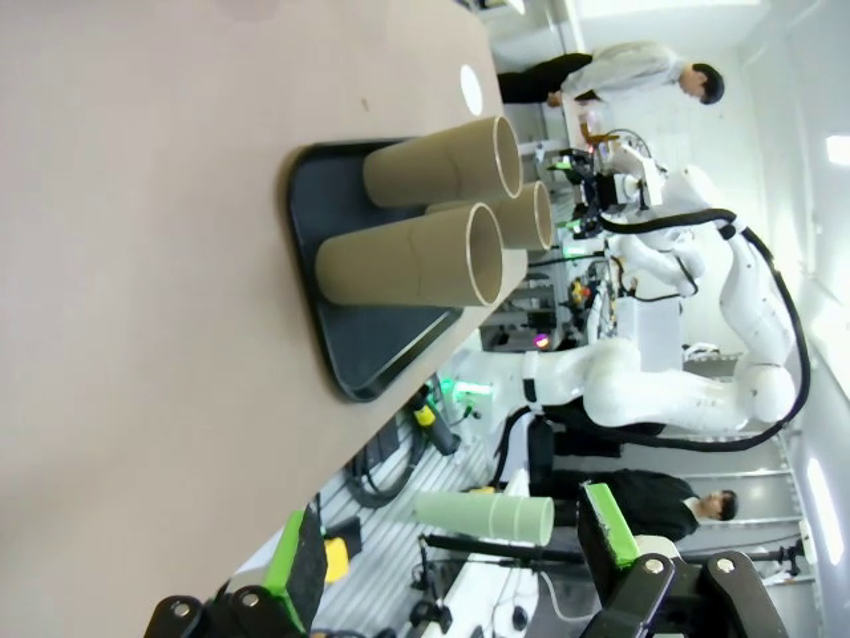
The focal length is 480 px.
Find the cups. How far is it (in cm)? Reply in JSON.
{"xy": [413, 253], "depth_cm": 38.1}
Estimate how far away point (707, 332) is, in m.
4.276
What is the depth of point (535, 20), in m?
3.314
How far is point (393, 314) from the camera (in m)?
0.562
